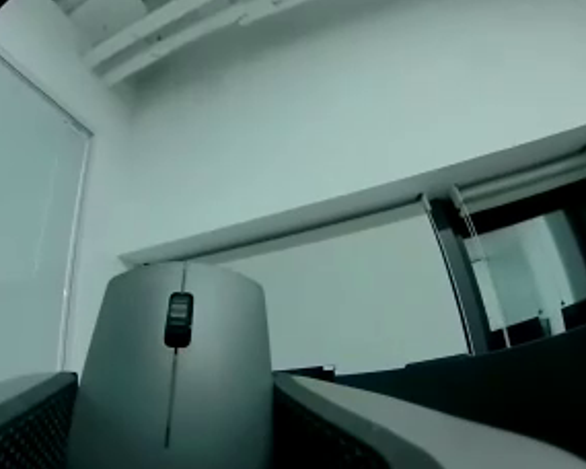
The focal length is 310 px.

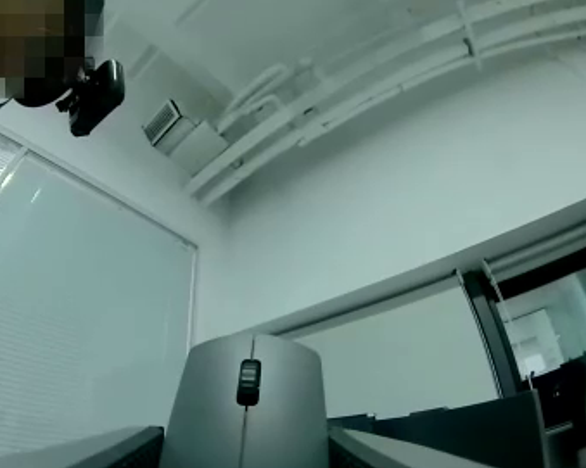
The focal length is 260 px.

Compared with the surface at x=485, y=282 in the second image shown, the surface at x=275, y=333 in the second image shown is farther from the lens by 35.5 cm.
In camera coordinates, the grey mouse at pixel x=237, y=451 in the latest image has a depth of 6.9 cm.
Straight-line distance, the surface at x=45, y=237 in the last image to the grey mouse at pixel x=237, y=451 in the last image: 129.3 cm.
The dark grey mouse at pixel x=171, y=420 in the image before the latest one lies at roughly 8.0 cm from the camera.
